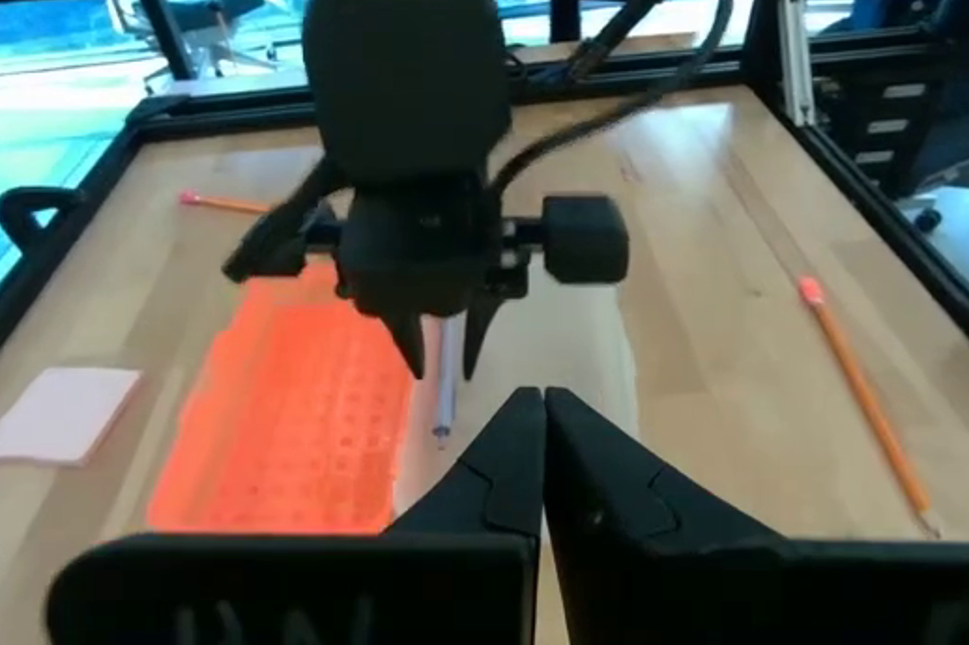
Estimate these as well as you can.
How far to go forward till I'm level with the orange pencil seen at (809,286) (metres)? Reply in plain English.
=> Projected onto the approach axis, the distance from the fingertips to the orange pencil seen at (809,286) comes to 0.340 m.
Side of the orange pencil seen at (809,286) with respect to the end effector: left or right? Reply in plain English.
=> With respect to the fingers, the orange pencil seen at (809,286) is located on the right.
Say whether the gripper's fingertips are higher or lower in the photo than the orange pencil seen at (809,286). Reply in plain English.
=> The gripper's fingertips are lower in the photo.
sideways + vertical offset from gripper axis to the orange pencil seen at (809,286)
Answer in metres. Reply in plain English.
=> In the gripper frame, pointing the fingers straight at the orange pencil seen at (809,286) calls for a shift of 0.231 m to the right and 0.080 m down.
